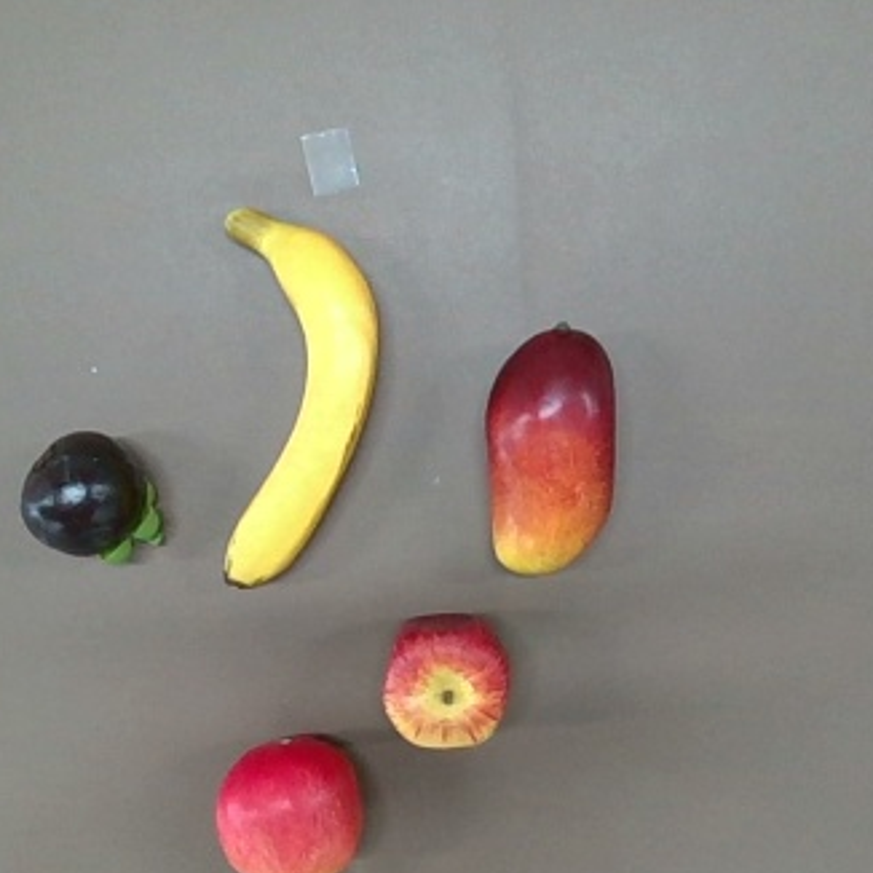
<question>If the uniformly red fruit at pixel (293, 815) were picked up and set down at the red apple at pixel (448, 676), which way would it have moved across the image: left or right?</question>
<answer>right</answer>
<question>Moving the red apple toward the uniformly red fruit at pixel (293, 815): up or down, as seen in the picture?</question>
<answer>down</answer>
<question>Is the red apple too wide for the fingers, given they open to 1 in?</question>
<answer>yes</answer>
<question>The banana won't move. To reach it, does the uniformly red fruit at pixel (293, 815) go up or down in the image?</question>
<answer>up</answer>
